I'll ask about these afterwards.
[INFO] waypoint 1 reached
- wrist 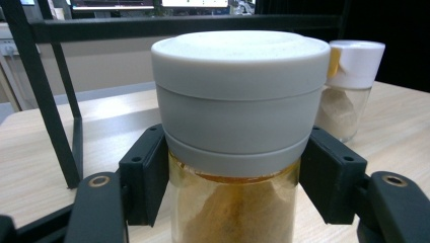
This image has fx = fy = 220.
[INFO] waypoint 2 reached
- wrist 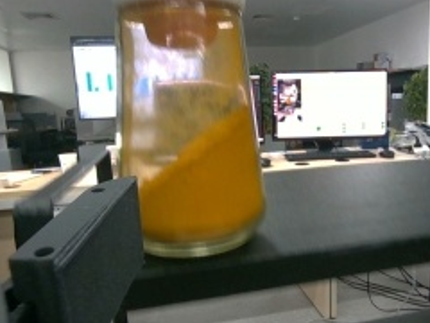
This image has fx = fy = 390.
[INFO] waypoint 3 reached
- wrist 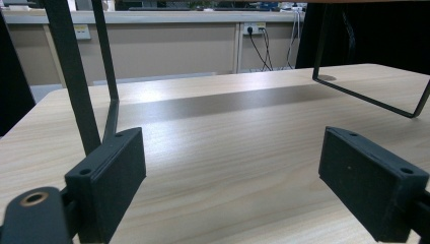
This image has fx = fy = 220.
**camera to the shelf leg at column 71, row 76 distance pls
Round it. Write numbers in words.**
Five inches

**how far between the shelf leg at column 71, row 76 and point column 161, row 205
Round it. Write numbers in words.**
Four inches

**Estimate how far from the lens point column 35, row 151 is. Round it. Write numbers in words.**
Nine inches

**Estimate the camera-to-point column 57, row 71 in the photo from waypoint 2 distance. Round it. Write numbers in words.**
One hundred eighty-one inches

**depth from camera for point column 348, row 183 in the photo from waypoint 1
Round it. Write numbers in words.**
Three inches

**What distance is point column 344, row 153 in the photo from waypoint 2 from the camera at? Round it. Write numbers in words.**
Sixty-five inches

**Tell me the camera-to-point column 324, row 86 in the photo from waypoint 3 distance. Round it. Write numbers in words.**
Sixteen inches

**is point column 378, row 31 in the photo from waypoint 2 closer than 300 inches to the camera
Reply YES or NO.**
YES

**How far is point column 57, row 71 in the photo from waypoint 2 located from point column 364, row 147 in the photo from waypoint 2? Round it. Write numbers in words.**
One hundred fifty-two inches

